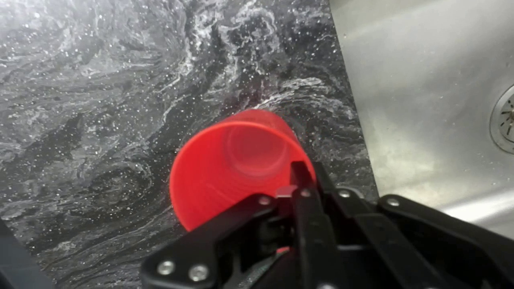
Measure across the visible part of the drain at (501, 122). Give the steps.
Physical size ≈ 7.8 cm
Edge pixels: (501, 95), (501, 149)
Size in pixels = 149 - 95 = 54 px
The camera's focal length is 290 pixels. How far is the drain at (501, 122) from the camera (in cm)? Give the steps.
Distance from the camera = focal length × physical size / size in pixels = 290 × 7.8 / 54 = 41.9 cm
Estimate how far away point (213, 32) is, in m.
0.240
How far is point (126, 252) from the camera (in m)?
0.318
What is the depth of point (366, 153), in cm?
27.0
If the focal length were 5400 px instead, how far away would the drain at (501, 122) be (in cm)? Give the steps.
Distance from the camera = focal length × physical size / size in pixels = 5400 × 7.8 / 54 = 780.0 cm
